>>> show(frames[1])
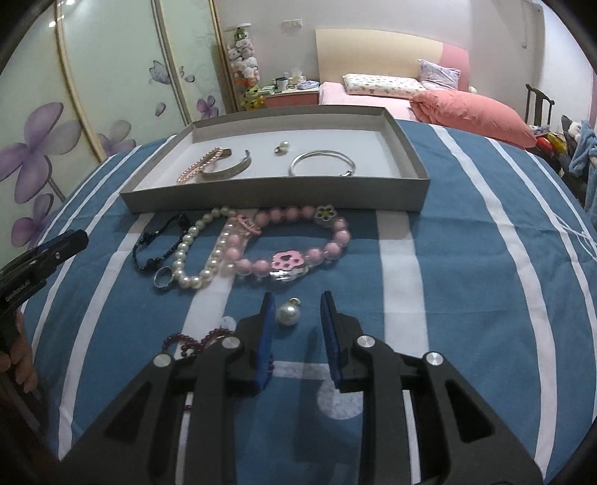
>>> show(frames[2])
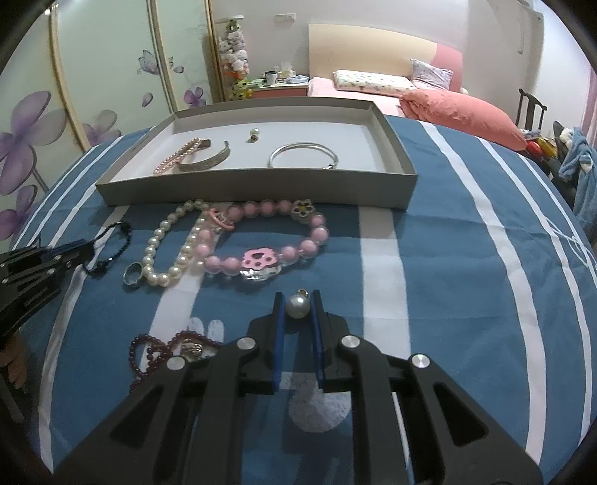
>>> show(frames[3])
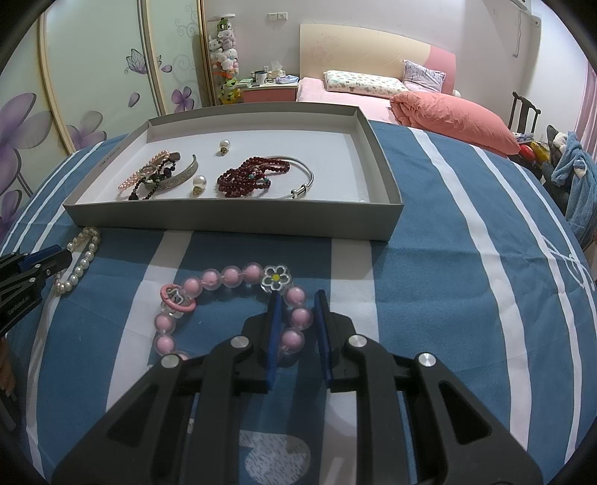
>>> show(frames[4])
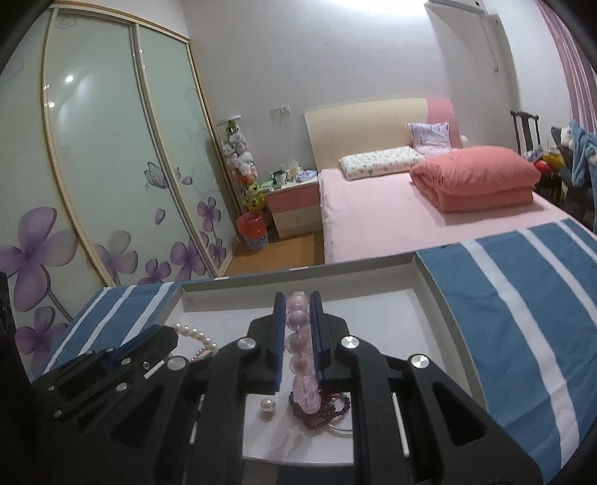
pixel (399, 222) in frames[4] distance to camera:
0.987 metres
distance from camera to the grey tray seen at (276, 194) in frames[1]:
0.188 metres
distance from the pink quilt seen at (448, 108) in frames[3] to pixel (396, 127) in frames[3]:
0.895 metres
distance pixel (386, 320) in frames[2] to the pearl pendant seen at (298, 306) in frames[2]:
0.052 metres
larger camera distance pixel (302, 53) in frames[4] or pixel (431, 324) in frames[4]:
pixel (302, 53) in frames[4]
